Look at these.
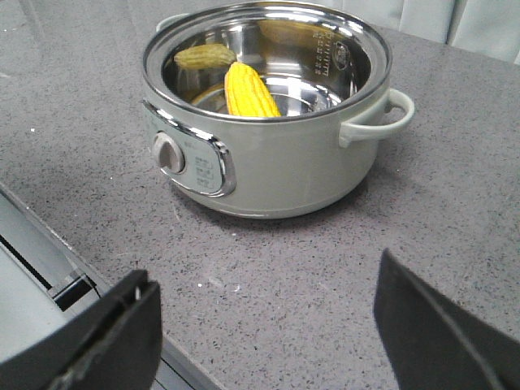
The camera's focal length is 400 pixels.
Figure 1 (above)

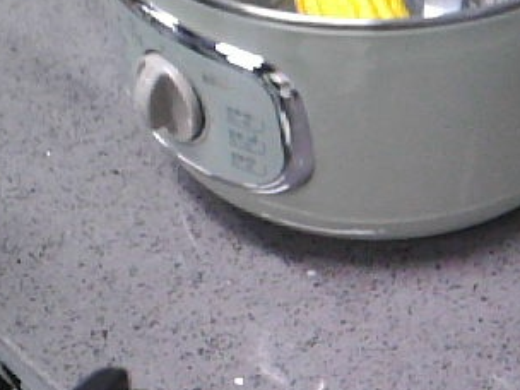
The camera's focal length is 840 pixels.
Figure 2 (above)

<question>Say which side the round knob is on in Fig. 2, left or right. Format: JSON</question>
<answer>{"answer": "left"}</answer>
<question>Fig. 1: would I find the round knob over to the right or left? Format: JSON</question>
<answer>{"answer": "left"}</answer>
